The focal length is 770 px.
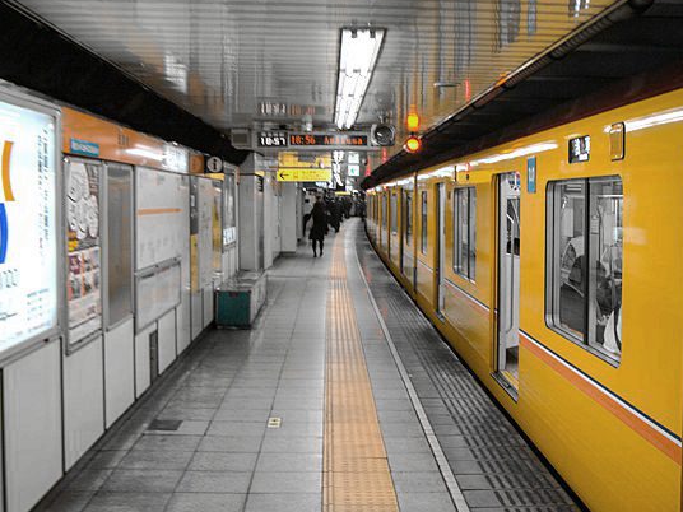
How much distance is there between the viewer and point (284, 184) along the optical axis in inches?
925

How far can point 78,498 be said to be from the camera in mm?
4960

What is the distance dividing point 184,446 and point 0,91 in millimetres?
3002

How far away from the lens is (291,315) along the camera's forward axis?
39.8 ft

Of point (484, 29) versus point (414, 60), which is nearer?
point (484, 29)

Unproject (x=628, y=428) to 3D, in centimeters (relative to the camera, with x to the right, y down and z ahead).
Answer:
(146, 88, 379)

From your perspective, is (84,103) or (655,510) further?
(84,103)

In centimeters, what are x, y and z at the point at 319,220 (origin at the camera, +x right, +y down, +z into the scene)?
(-62, -107, 2331)

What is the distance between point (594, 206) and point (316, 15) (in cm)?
207

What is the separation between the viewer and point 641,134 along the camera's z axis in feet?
11.8

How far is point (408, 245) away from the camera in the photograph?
15.0 meters

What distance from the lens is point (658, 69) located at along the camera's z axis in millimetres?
3715

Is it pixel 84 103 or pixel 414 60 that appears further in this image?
pixel 84 103

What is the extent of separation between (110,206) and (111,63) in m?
1.06

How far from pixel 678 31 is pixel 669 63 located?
0.38 m

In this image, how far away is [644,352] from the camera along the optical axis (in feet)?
11.8

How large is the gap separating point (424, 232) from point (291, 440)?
6682 millimetres

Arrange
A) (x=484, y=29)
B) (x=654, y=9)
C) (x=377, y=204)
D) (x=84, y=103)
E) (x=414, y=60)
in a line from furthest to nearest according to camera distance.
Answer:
(x=377, y=204) > (x=84, y=103) > (x=414, y=60) > (x=484, y=29) > (x=654, y=9)

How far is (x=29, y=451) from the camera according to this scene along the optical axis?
4523 mm

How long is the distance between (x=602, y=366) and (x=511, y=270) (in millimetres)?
3168

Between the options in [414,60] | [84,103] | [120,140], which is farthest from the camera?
[84,103]

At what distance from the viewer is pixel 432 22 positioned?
13.2ft

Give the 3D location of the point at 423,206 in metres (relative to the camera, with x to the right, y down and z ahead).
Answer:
(1.34, -0.79, 12.27)
